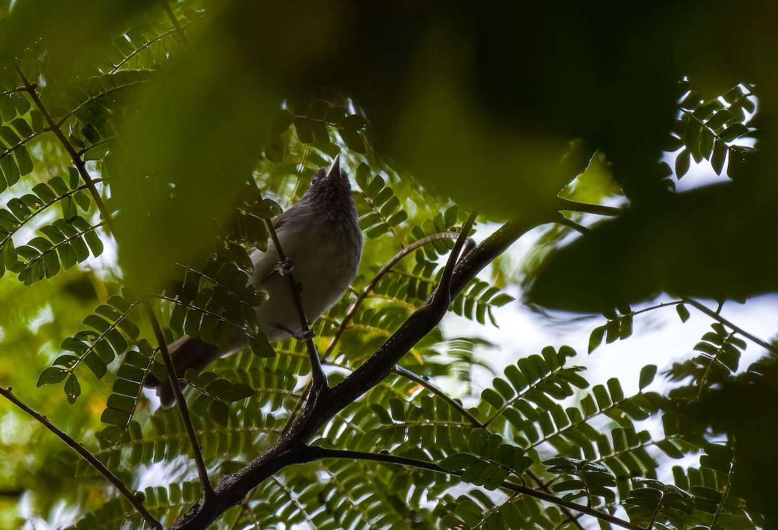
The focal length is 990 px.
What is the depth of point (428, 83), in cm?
23.7
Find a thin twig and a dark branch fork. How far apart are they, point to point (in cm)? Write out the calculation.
Thin twig: at (180, 405), depth ≈ 42.1 cm
Dark branch fork: at (361, 376), depth ≈ 44.1 cm
Offset across the image ≈ 7.7 cm
Depth offset = 44.1 - 42.1 = 2.0 cm
Straight-line distance = √(offset across the image² + depth offset²) = √(7.7² + 2.0²) = 8.0 cm
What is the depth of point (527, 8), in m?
0.235
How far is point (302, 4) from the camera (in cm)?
23.6
